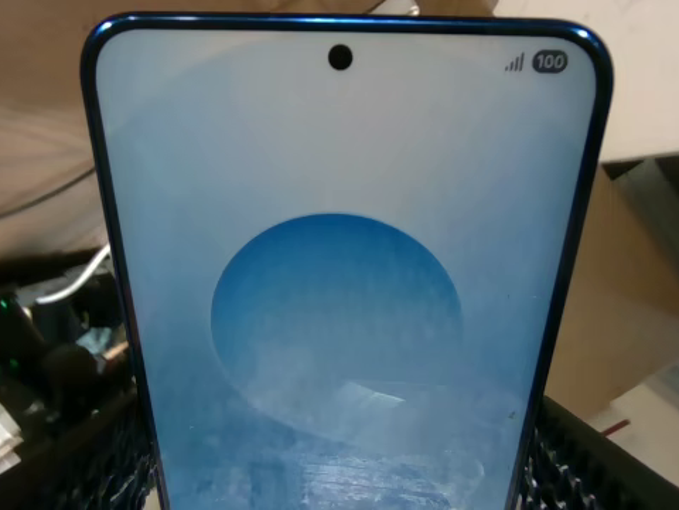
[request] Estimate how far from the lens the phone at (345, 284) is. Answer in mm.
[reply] 77mm from the camera.
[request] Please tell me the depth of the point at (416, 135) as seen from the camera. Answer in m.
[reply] 0.068m from the camera.
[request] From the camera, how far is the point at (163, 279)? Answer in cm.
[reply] Depth: 7.8cm.
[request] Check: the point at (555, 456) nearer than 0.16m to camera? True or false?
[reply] True.
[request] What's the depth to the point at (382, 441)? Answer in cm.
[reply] Depth: 8.8cm.
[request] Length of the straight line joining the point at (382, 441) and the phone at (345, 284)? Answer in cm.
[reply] I'd say 3.4cm.
